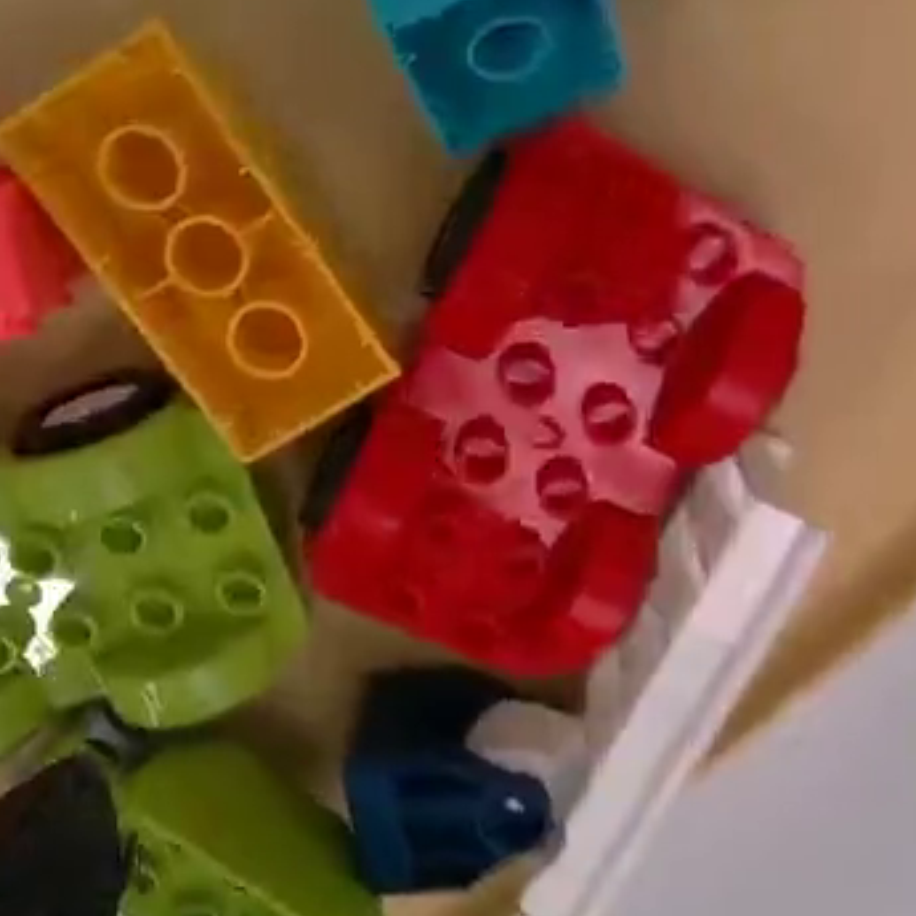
Which is closer to the end-of-arm tool, the orange block at pixel 203,248 or the red wheeled block at pixel 534,420?
(A) the orange block
(B) the red wheeled block
(B) the red wheeled block
how far ahead along the gripper direction is the green wheeled block at pixel 19,582
(A) 8.4 cm
(B) 25.0 cm
(C) 14.5 cm
(A) 8.4 cm
For alignment with the green wheeled block at pixel 19,582, what lateral step should the arm take?
(A) right 9.4 cm
(B) left 9.4 cm
(B) left 9.4 cm
